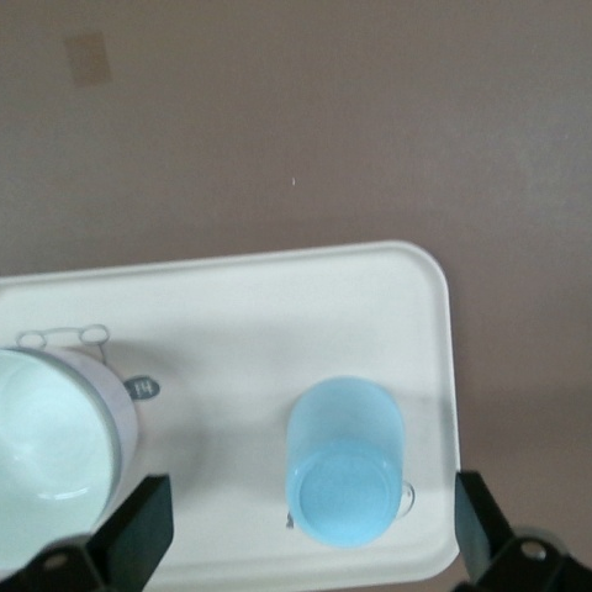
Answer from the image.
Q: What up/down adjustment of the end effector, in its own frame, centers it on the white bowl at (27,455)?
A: down by 4.5 cm
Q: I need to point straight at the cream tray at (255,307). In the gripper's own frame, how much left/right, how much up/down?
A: left by 4.6 cm, then up by 4.6 cm
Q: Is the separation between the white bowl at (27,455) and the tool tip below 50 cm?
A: yes
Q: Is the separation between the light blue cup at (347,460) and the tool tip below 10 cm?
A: yes
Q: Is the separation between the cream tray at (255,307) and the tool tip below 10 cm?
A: no
